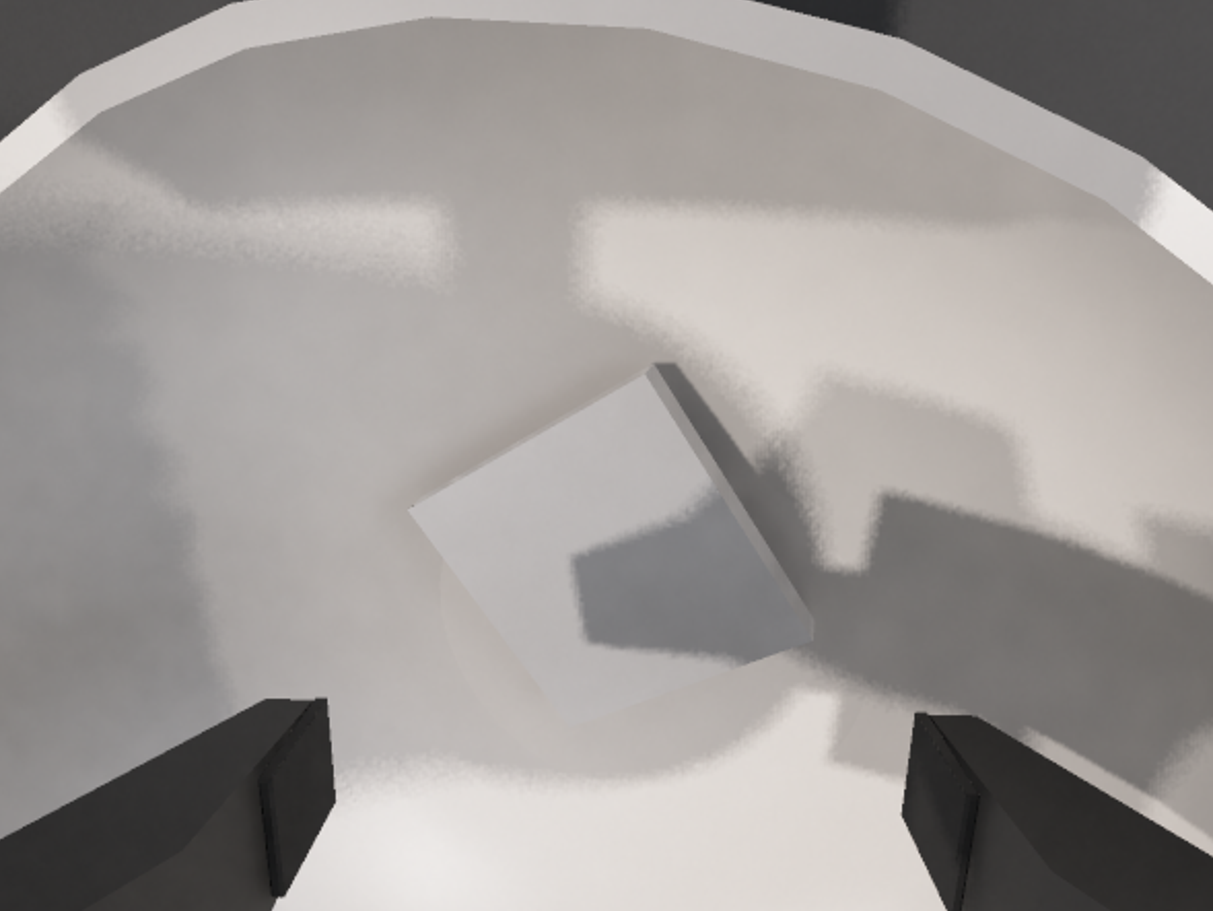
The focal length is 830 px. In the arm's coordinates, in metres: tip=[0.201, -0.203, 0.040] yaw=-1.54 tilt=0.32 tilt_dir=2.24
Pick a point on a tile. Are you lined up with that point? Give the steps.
Tile: at (614, 555)
Going straight down, the gripper lands at: (672, 621)
Offset right in the image ≈ -0.010 m
Offset up in the image ≈ 0.010 m
Image right, in the arm's axes = (cos(yaw), sin(yaw)) = (cos(-1.54), sin(-1.54)) = (0.031, -1.000)
Image up, in the arm's axes = (-sin(yaw), cos(yaw)) = (1.000, 0.031)
Move = offset right × image right + offset up × image up = -0.010 × (0.031, -1.000) + 0.010 × (1.000, 0.031) = (0.010, 0.010) m
New position = tip + move = (0.201, -0.203) + (0.010, 0.010) = (0.211, -0.193) m
Distance to move = √(0.010² + 0.010²) = 0.014 m
Lined up (within 0.02 m)? 0.014 < 0.02, so yes
